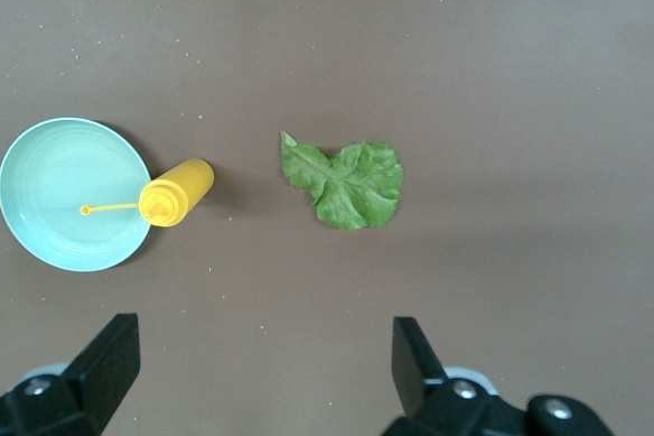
Of the two sideways gaps around the yellow squeeze bottle @ x=173, y=194, is the gap to the left border the smaller one?

yes

A card covers exactly one half of the image, right or left. Which half must it be if the yellow squeeze bottle @ x=173, y=194 is hidden?

left

If a right-to-left scan line sweeps across the photo, does it pass the gripper after or before the leaf?

after

